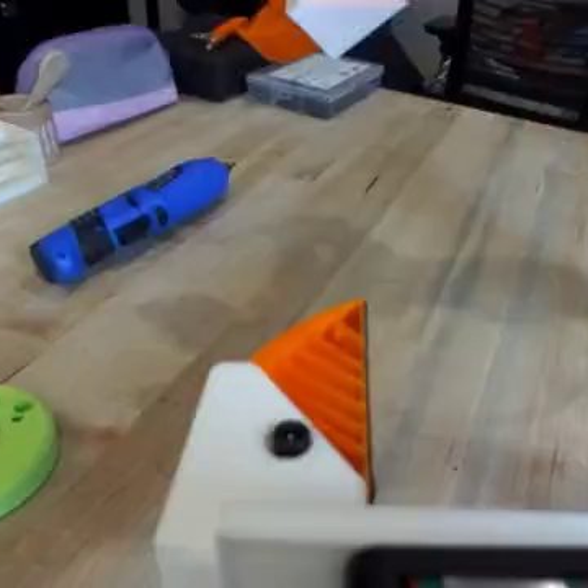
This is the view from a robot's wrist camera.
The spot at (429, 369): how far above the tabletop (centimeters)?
0.0 centimeters

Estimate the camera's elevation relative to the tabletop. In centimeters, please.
28.3 centimeters

